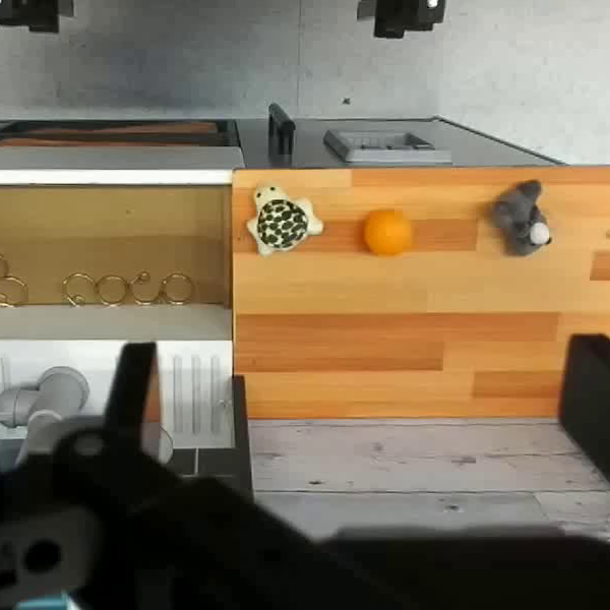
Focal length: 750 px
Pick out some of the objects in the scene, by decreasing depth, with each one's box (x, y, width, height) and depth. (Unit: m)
turtle toy: [247, 185, 76, 71], 0.672 m
orange ball: [363, 209, 51, 47], 0.661 m
gray plush toy: [493, 180, 58, 76], 0.653 m

